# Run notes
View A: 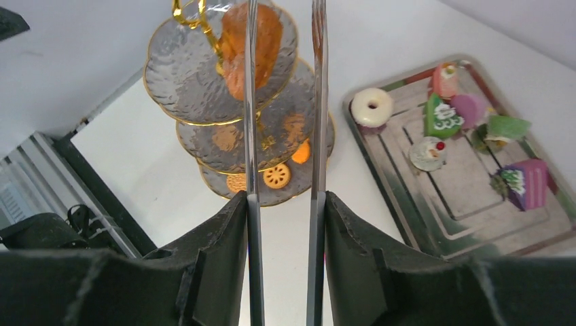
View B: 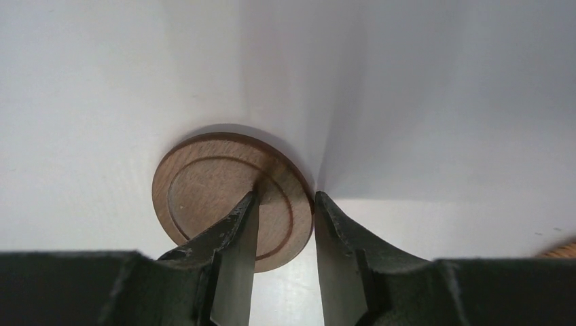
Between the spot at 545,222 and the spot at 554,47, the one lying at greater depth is the spot at 545,222.
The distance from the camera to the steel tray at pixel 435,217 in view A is 44.6cm.
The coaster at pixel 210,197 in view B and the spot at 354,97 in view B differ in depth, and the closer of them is the spot at 354,97 in view B.
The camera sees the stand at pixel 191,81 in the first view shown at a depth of 30.0cm.
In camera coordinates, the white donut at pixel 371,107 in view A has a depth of 50.5cm.
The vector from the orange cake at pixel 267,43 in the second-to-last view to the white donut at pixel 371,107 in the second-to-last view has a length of 27.8cm.
